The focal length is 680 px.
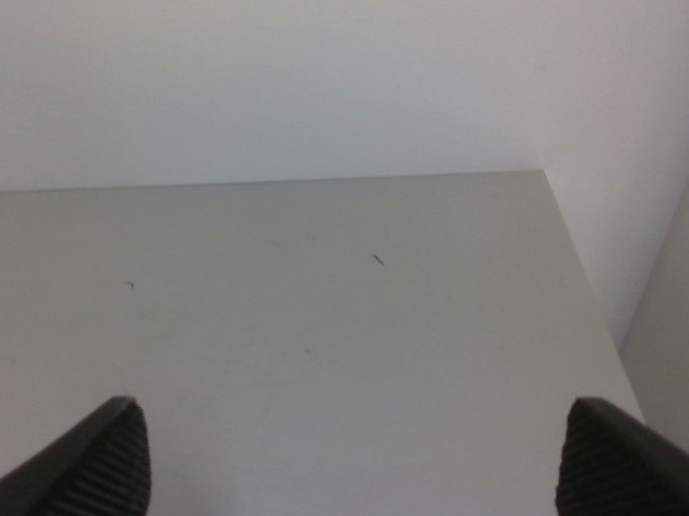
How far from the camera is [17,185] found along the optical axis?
2.147ft

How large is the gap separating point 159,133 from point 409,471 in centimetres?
37.3

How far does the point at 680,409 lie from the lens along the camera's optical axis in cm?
71.0

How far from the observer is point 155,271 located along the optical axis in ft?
1.892

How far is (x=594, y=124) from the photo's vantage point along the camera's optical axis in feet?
2.076

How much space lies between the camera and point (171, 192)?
65.6 cm

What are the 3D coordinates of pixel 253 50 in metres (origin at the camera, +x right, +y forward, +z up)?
(-0.076, 0.568, 0.172)

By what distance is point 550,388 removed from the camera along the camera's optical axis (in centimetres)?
48.2

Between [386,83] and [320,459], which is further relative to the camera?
[386,83]

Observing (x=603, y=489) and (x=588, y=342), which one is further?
(x=588, y=342)

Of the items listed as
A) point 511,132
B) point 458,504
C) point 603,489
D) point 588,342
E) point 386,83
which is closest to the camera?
point 603,489

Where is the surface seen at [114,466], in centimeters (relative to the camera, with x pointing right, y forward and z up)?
(-3.3, 9.7, -3.0)

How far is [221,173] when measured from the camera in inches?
25.69

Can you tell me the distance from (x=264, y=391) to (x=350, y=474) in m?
0.089

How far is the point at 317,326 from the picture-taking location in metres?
0.528

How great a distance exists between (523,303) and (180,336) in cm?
26.7

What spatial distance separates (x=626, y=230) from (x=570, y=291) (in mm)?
215

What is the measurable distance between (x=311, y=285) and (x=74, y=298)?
196mm

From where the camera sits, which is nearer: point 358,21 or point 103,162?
point 358,21

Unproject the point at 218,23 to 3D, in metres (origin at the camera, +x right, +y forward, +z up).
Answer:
(-0.101, 0.550, 0.189)

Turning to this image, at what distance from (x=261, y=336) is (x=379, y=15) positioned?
10.70 inches

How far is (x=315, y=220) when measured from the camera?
24.41 inches

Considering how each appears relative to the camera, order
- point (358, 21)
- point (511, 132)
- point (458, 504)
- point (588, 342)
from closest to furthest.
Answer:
point (458, 504), point (588, 342), point (358, 21), point (511, 132)
